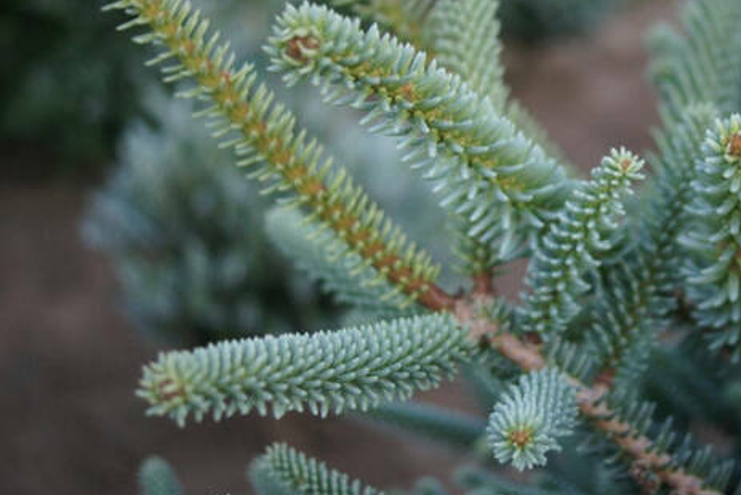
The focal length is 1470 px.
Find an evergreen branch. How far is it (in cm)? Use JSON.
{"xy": [468, 21], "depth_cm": 39.5}
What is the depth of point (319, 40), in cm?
32.6
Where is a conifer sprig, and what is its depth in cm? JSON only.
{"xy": [304, 369], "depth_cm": 33.5}
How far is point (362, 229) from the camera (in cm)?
37.3
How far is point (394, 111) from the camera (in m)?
0.340
